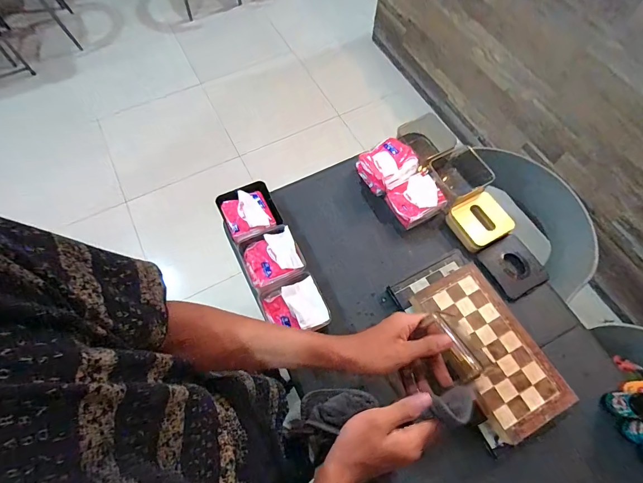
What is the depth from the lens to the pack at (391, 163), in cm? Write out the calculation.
Edges: (363, 180), (412, 149)
Real size across the view ≈ 14.2 cm
Apparent size = sqrt((412 - 363)^2 + (180 - 149)^2) = 58 px
Focal length ≈ 340 px
Depth = focal length * real size / apparent size = 340 * 14.2 / 58 = 83.2 cm
